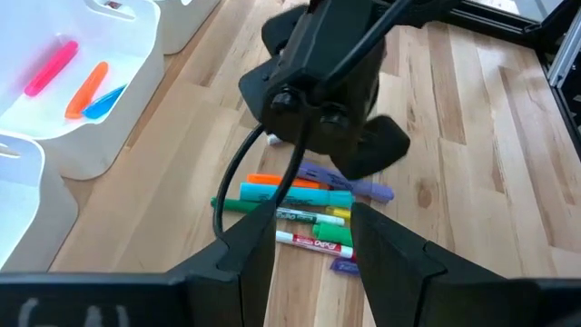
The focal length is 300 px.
- From the camera's view, if a tape measure were pulled out from the gripper to reach the pink marker at (65, 54), which way would it extend, left or right?
= left
- If the photo were rotated 180 degrees, which side of the pink marker at (65, 54) would the teal marker at (255, 192) be on, left or right?
= left
- If I draw an arrow from the teal marker at (255, 192) to the gripper, does it point right or left?
= right
- If you index the photo as a matrix with rows counted from the top, does the purple marker at (311, 172) sit in an earlier row than the pink marker at (65, 54)?
= no
